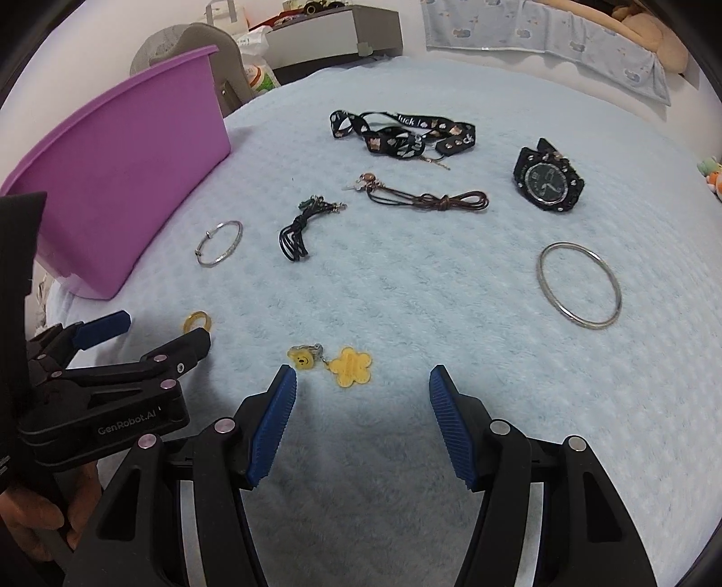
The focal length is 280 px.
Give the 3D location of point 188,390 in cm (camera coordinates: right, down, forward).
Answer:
(-10.4, 4.9, 13.8)

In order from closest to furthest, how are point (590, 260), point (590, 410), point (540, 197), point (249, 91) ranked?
point (590, 410) < point (590, 260) < point (540, 197) < point (249, 91)

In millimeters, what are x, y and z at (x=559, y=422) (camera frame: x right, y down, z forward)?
(97, 56, 102)

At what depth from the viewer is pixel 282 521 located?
0.314 ft

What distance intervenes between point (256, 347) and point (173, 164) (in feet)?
0.893

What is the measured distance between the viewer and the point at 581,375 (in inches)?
4.41

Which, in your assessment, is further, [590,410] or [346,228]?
[346,228]

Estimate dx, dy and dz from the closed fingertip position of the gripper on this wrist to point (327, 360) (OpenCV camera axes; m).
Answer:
(-0.019, -0.010, 0.011)

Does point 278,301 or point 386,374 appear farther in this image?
point 278,301

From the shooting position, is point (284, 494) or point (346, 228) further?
point (346, 228)

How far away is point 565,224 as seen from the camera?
0.573ft

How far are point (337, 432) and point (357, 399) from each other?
1.9 cm

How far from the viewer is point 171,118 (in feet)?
0.684

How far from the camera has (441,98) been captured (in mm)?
376

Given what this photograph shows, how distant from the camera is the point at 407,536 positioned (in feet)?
0.287

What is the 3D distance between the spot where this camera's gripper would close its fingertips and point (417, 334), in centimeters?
3.8

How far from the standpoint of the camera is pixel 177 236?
235 mm

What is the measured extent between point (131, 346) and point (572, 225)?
0.369m

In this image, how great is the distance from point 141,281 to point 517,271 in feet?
1.047

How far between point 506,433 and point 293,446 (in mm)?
94

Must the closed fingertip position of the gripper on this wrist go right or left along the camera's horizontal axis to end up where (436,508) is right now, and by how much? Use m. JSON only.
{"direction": "right", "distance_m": 0.031}

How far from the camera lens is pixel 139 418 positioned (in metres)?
0.073

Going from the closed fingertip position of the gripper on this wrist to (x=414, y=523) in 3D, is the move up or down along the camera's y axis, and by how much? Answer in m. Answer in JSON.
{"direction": "down", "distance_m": 0.055}

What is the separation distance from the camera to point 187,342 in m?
0.130

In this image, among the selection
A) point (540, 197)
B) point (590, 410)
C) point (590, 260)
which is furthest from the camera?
point (540, 197)

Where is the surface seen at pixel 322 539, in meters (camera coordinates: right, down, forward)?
(-0.018, 0.102, 0.090)

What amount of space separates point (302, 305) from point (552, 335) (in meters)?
0.146
